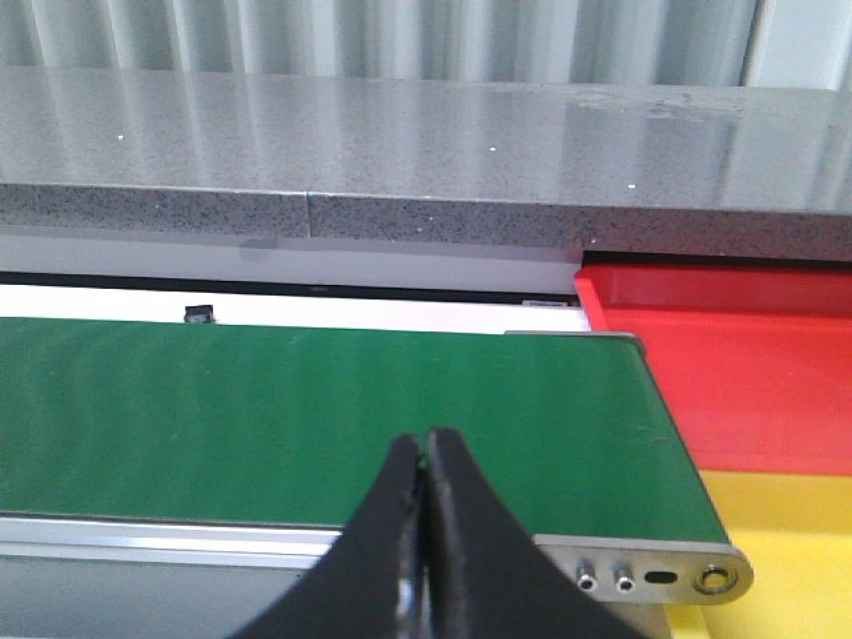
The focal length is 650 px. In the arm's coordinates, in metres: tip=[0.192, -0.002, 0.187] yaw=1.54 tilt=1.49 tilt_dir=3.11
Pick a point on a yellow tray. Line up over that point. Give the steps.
Yellow tray: pixel (788, 522)
Going straight down, the gripper lands: below the image
Error right in the image ≈ 0.176 m
Error up in the image ≈ 0.163 m
Image right, in the arm's axes = (cos(yaw), sin(yaw)) = (cos(1.54), sin(1.54)) = (0.031, 1.000)
Image up, in the arm's axes = (-sin(yaw), cos(yaw)) = (-1.000, 0.031)
Move = error right × image right + error up × image up = 0.176 × (0.031, 1.000) + 0.163 × (-1.000, 0.031) = (-0.158, 0.181) m
Goal = tip + move = (0.192, -0.002) + (-0.158, 0.181) = (0.034, 0.179) m
Length of the move = √((-0.158)² + 0.181²) = 0.240 m
Lined up before the move (within 0.02 m)? 0.240 ≥ 0.02, so no
